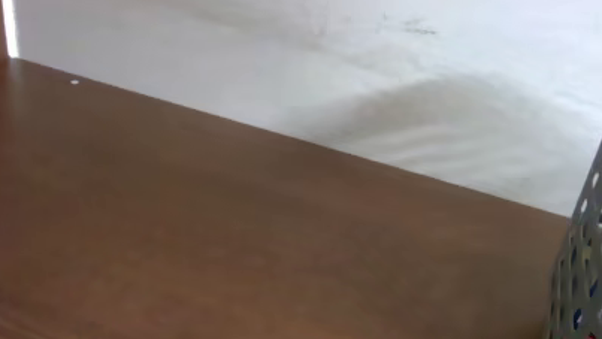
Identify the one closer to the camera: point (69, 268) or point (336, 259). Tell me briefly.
That would be point (69, 268).
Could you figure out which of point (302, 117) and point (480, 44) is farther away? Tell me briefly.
Point (302, 117) is further away.
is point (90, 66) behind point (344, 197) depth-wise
Yes.
